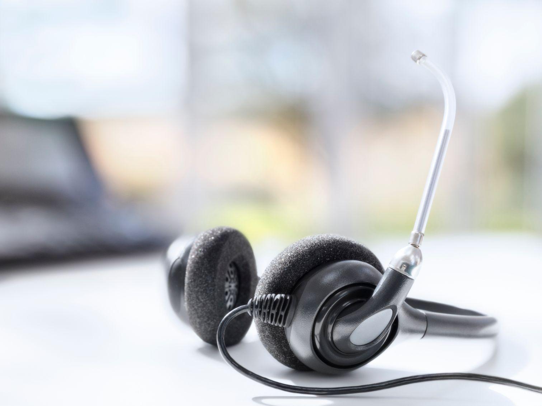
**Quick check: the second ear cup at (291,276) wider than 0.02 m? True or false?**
True.

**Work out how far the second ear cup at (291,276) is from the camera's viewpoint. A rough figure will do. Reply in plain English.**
The camera is 0.29 m from the second ear cup at (291,276).

